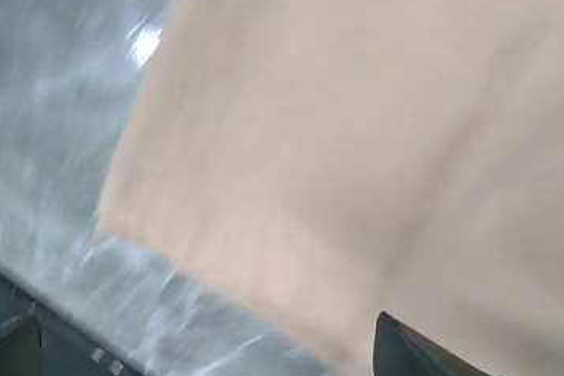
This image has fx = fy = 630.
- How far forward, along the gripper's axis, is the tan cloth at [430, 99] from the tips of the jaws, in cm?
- Roughly 8.4 centimeters
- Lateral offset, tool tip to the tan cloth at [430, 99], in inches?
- Right: 2.7 inches
